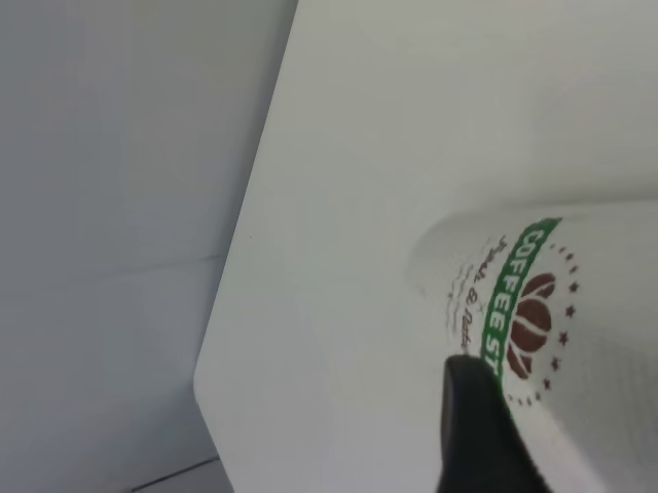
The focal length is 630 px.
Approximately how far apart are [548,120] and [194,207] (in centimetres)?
27.9

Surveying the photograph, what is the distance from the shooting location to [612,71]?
205 millimetres

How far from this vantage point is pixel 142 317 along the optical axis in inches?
20.19

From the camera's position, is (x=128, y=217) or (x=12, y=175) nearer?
(x=12, y=175)

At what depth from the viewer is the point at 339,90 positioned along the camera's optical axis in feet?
1.084

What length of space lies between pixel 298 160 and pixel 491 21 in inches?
6.47

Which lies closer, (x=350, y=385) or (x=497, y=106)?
(x=497, y=106)

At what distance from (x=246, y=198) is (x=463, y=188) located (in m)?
0.217

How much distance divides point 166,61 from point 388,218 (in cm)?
14.9

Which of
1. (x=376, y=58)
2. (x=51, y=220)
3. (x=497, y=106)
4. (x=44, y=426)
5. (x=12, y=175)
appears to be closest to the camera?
(x=497, y=106)

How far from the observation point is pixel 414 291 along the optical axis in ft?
1.012

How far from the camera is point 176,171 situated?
0.408 m

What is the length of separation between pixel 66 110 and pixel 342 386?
0.730 feet

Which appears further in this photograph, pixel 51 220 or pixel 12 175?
pixel 51 220

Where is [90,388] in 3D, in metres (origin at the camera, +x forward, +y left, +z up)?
(0.556, 0.215, -0.118)

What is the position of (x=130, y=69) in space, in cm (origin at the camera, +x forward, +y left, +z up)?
(33.7, 10.9, 9.8)

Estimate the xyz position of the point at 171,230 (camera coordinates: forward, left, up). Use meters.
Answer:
(0.450, 0.118, 0.017)

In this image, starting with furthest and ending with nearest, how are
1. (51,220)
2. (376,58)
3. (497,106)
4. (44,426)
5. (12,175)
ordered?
(44,426)
(51,220)
(12,175)
(376,58)
(497,106)

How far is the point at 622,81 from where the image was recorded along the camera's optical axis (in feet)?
0.667

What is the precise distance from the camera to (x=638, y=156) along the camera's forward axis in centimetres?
20.4

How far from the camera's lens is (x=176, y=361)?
1.950ft

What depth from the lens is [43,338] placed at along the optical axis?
0.470 metres

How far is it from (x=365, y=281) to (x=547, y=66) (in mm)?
157
